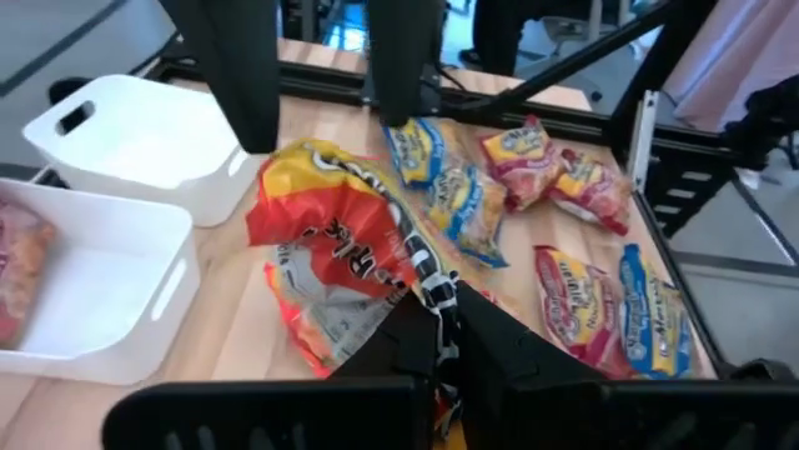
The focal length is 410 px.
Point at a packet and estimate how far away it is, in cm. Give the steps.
Position in the image: (592, 189)
Edges: (560, 177), (628, 205)
Size in the image = √((628 - 560)² + (205 - 177)²) = 74 px
Physical size ≈ 9.6 cm
Distance from the camera = focal length · physical size / size in the image = 410 · 9.6 / 74 = 53.2 cm
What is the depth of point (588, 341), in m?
0.38
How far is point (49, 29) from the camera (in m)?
2.02
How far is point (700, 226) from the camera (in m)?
2.04
